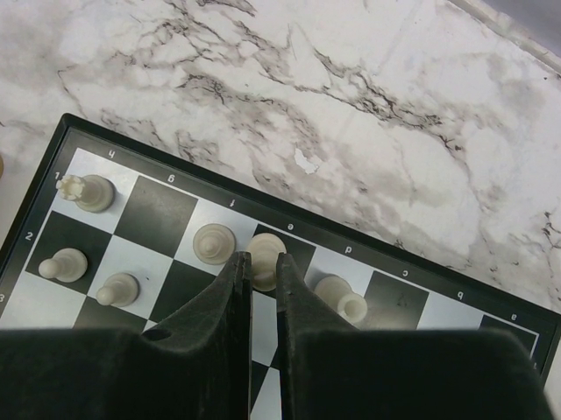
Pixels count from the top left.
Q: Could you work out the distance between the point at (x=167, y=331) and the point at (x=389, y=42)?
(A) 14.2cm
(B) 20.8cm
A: (B) 20.8cm
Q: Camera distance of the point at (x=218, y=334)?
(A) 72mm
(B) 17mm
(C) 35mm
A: (A) 72mm
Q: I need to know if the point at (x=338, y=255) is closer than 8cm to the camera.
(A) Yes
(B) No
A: (B) No
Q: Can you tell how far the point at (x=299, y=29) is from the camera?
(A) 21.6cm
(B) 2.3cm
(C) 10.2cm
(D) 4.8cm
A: (A) 21.6cm
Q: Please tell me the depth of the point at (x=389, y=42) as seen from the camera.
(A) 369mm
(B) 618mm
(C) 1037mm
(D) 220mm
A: (D) 220mm
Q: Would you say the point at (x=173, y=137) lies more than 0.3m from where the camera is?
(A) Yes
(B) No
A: (B) No
